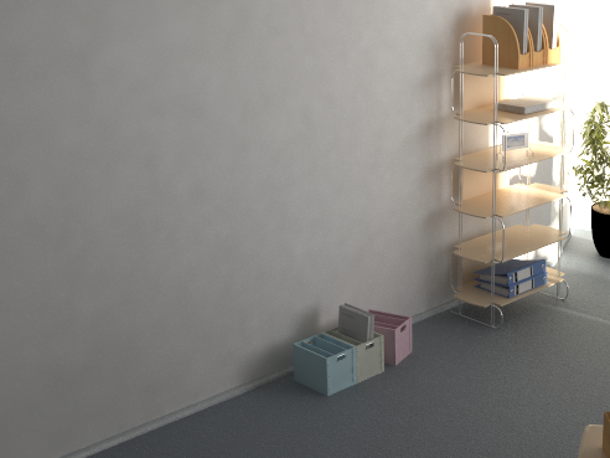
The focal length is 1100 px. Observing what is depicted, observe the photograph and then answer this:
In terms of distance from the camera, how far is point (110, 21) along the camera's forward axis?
4.44 meters

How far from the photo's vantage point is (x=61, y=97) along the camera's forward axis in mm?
4380

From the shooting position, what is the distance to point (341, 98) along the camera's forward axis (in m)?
5.31

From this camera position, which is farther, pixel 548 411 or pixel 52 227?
pixel 548 411

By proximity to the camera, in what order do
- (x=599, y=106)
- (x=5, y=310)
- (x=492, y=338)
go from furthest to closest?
(x=599, y=106)
(x=492, y=338)
(x=5, y=310)

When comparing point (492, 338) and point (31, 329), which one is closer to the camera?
point (31, 329)

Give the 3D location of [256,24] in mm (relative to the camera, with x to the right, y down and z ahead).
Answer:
(-213, -905, 4897)

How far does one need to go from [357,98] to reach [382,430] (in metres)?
1.61

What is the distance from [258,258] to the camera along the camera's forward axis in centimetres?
520

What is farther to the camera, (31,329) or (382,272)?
(382,272)

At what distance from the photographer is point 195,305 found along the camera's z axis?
16.5 feet

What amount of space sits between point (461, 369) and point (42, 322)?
204 cm

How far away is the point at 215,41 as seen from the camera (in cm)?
478

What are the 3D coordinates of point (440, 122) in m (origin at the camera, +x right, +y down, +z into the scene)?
(0.72, -0.57, 5.81)

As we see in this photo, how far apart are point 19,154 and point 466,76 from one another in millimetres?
2470

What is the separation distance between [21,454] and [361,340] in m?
1.64

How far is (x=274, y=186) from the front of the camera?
5.17m

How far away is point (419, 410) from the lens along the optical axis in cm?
502

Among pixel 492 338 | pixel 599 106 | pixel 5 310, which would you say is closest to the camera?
pixel 5 310

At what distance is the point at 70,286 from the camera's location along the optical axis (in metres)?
4.59

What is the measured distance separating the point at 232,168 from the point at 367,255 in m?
1.02

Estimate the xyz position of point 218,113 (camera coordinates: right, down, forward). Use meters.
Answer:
(-0.37, -0.51, 4.87)

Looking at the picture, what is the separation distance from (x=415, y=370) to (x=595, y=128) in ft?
7.00
